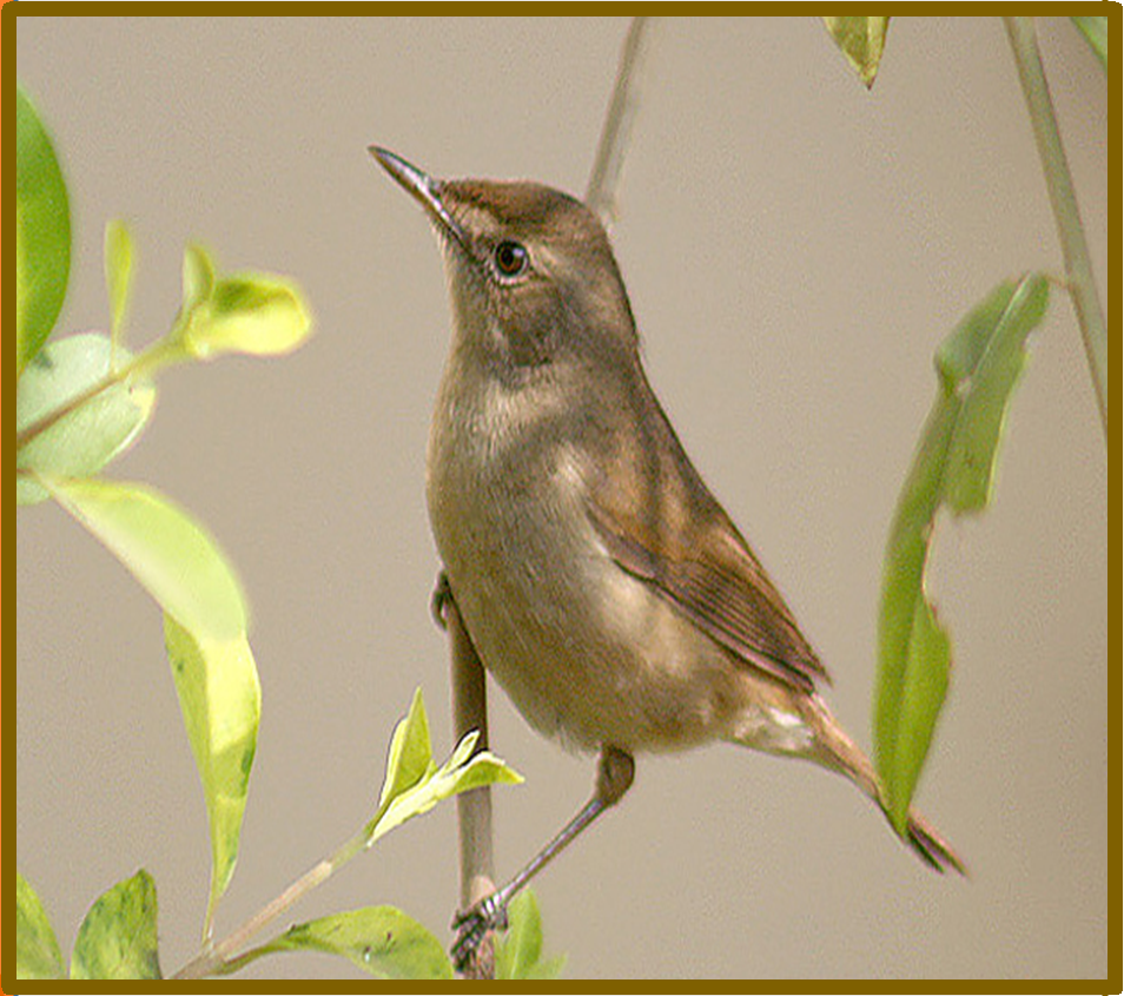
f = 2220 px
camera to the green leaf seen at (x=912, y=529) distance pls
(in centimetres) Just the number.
30.5
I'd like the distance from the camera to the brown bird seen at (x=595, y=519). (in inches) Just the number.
13.5
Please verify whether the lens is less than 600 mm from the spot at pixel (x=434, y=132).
yep
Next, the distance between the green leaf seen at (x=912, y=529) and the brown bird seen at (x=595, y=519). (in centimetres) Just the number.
5.7
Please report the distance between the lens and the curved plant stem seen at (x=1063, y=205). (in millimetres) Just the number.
314
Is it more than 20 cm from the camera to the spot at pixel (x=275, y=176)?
yep
